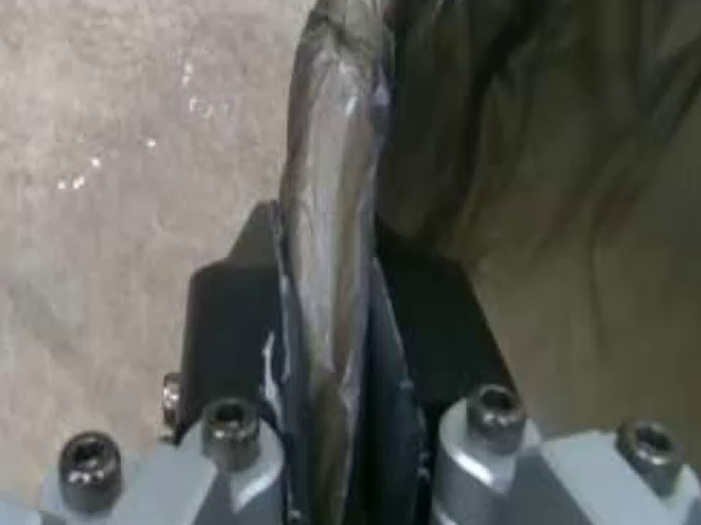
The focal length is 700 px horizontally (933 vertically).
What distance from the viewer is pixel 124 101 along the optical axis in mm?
366

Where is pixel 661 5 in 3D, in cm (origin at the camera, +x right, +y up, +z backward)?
(9.0, 5.7, -22.7)

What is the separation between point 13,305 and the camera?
30.8cm

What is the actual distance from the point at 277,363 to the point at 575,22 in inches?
6.00

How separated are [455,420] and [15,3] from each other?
1.137ft

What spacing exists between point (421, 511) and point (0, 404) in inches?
9.87

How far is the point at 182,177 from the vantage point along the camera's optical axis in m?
0.362

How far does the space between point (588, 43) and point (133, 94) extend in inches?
9.25

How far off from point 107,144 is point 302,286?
26.7 centimetres

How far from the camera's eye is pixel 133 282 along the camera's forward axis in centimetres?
33.4

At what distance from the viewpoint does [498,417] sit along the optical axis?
0.101 m

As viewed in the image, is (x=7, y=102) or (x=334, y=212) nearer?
(x=334, y=212)

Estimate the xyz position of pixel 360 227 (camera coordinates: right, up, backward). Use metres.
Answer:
(0.001, 0.004, -0.123)

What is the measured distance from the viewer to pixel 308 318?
0.388 ft

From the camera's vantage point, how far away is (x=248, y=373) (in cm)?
10.7

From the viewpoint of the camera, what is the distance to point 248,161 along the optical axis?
14.87 inches

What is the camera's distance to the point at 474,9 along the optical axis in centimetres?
19.1

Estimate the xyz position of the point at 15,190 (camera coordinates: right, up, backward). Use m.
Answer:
(-0.165, 0.026, -0.327)

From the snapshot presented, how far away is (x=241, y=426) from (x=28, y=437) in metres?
0.242
